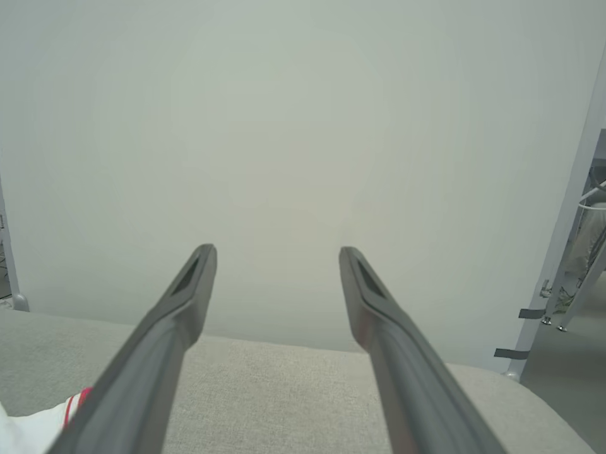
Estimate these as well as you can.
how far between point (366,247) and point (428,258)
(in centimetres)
Approx. 11.7 cm.
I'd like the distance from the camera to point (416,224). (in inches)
Approx. 23.9 in.
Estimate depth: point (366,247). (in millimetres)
Approx. 622 mm.
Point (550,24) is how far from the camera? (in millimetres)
Approx. 498 mm.
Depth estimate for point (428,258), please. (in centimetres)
Approx. 62.2 cm.
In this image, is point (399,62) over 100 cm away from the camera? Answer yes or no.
No.
